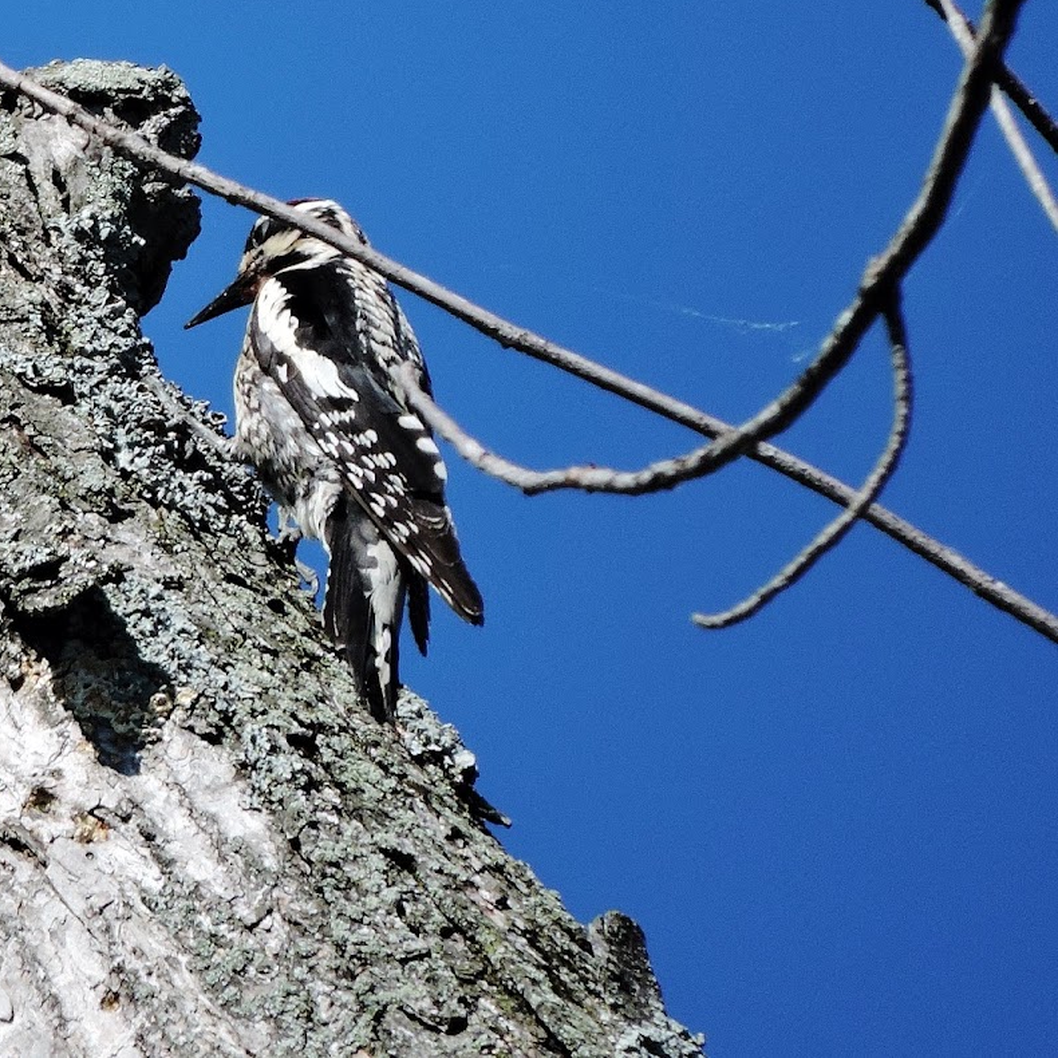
1. will need to grip the woodpecker, how wide is it
A: 6.3 centimetres B: 3.6 centimetres C: 10.7 centimetres
A
2. I'm curious how long the woodpecker is.
A: 10.1 centimetres B: 18.5 centimetres
B
